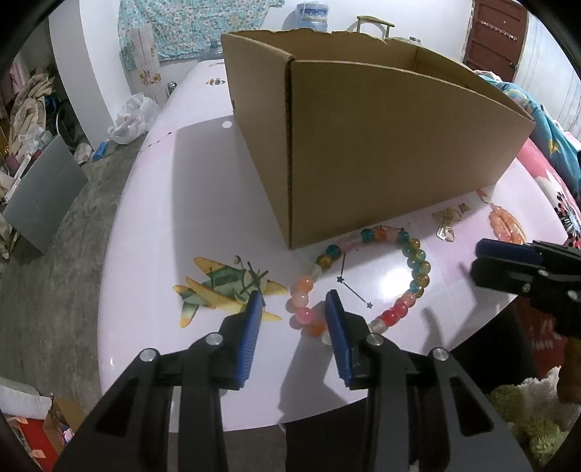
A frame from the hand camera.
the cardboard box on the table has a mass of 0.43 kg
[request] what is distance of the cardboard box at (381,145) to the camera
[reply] 8.7cm.
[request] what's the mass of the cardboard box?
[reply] 0.43 kg
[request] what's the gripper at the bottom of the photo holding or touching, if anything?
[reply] looks like the beaded string, between its fingers
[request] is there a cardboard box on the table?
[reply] yes, there is
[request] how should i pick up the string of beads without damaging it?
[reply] grip it gently, don't yank the string
